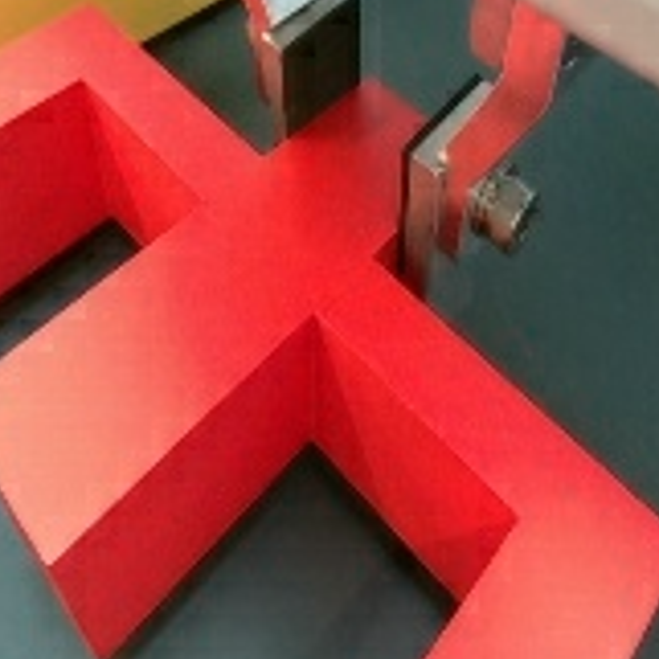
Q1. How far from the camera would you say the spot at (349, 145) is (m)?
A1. 0.145 m

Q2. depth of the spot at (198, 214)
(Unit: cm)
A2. 13.3 cm

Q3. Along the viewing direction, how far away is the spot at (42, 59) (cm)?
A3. 15.6 cm

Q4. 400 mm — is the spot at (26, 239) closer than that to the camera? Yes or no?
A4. Yes

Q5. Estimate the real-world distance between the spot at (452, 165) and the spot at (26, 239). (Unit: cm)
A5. 10.9 cm

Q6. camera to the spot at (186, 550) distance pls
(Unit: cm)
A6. 11.8 cm

